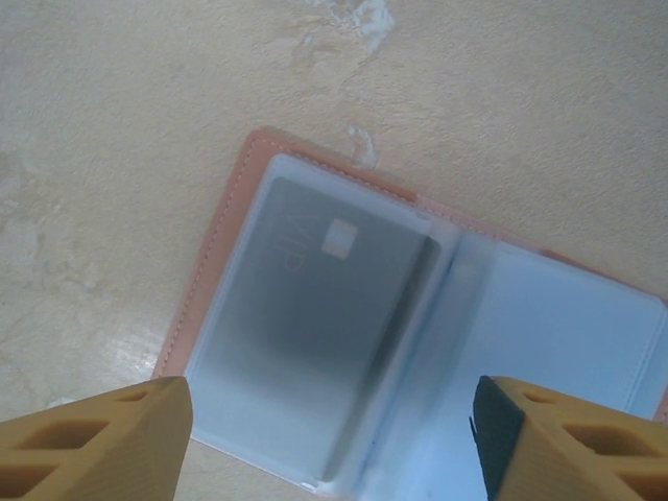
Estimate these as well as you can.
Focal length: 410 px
Find the real distance, not the image one, between pixel (188, 310) and pixel (467, 204). Reply in plain English. That's roughly 10.1 cm.
The card holder at pixel (213, 262) — depth? Reply in plain English. Its depth is about 14.0 cm.
More than 20 cm between the camera and pixel (210, 53)? Reply YES or NO. NO.
